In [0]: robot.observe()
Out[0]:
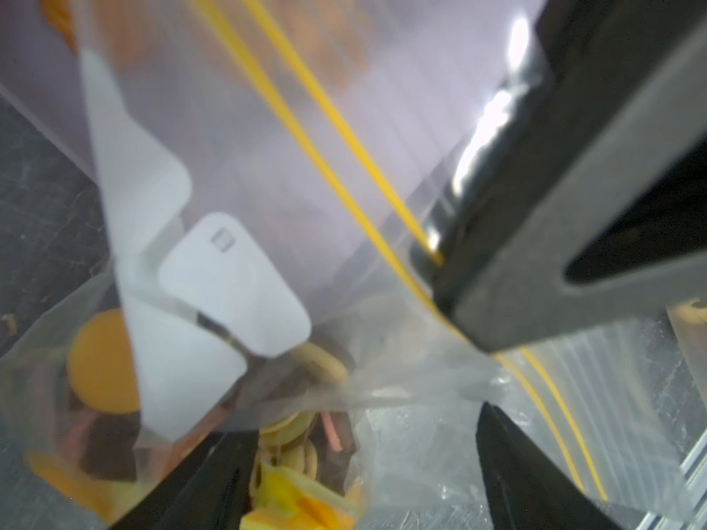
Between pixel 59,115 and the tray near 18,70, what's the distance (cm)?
2.0
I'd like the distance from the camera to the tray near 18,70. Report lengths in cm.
12.3
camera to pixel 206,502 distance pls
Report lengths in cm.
7.2
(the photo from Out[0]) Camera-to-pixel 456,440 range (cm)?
17.8
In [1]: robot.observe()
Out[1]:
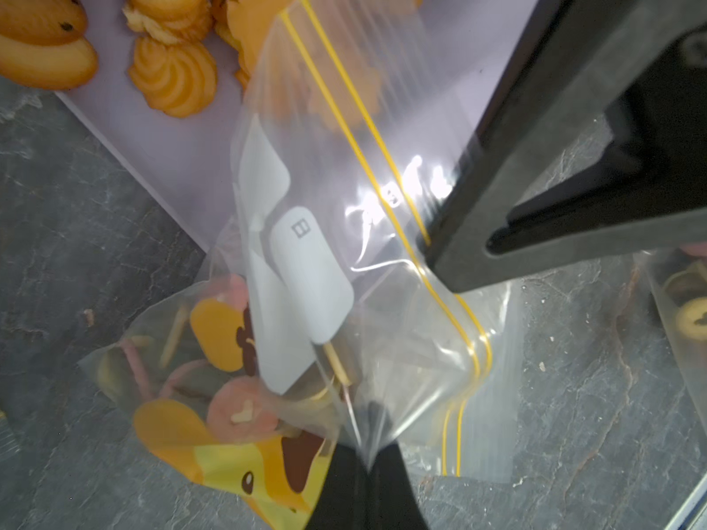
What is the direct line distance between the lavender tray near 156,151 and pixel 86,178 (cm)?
3.8
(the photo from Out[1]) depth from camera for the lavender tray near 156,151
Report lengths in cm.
16.3
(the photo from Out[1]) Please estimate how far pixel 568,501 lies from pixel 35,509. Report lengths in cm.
31.8
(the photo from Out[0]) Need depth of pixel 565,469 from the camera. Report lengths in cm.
19.6
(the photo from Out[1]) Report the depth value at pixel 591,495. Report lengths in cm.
20.7
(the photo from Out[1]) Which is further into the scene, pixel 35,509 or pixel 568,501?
pixel 568,501
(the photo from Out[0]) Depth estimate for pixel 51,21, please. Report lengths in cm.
11.9
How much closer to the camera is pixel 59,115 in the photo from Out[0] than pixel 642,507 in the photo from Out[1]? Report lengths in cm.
8.6
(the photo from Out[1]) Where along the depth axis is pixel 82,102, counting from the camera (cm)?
15.8
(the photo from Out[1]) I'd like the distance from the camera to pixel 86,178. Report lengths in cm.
16.1
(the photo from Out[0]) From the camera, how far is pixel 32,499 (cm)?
13.8
